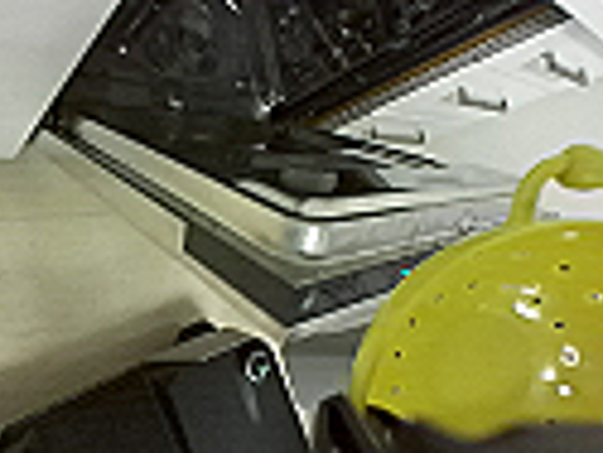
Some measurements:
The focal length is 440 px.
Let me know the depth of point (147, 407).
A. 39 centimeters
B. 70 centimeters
B.
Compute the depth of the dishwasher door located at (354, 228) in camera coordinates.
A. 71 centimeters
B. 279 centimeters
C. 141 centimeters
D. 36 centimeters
D.
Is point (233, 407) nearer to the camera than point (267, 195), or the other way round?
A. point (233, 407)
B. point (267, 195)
B.
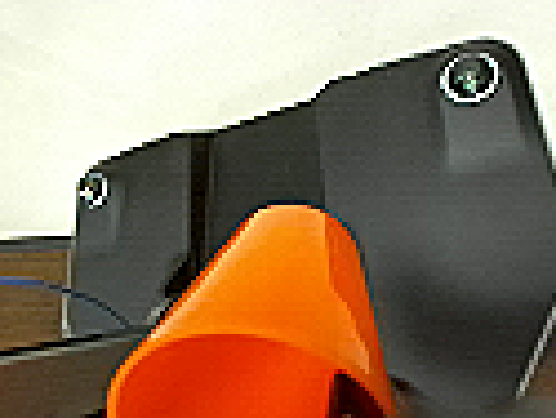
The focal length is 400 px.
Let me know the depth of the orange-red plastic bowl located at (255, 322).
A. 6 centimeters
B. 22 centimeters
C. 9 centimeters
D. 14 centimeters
C.
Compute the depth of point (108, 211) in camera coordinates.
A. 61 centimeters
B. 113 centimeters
A.
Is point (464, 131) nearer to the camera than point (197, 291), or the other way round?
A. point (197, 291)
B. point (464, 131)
A.
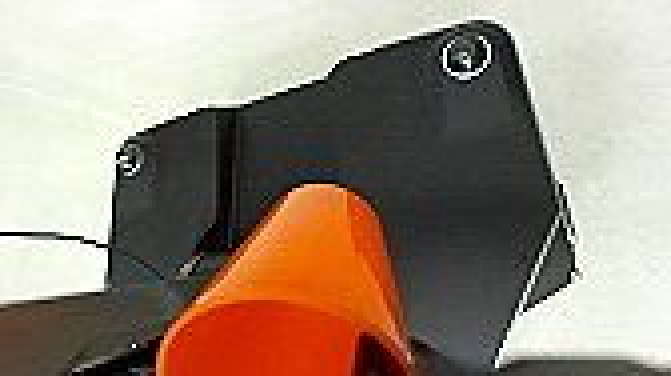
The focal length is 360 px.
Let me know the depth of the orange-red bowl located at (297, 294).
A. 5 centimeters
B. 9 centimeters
B.
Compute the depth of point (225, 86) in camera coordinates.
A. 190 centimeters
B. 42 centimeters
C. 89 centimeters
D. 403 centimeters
C.
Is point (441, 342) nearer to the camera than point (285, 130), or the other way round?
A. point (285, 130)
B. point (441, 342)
B.
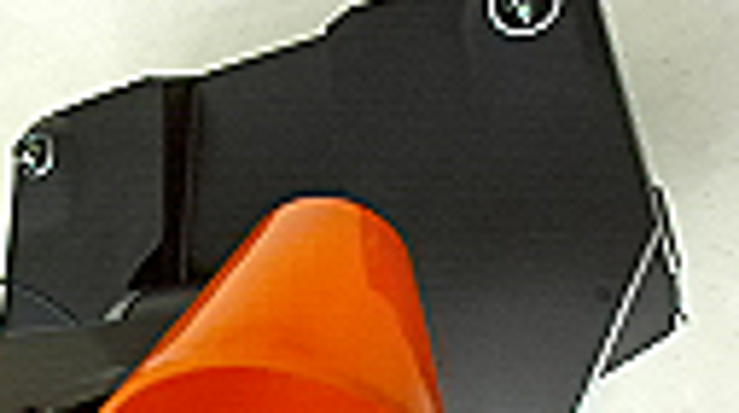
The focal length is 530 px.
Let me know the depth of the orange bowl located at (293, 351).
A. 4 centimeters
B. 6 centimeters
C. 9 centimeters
C.
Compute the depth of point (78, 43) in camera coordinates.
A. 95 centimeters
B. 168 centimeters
A.
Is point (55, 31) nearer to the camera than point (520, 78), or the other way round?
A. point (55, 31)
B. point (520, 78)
B.
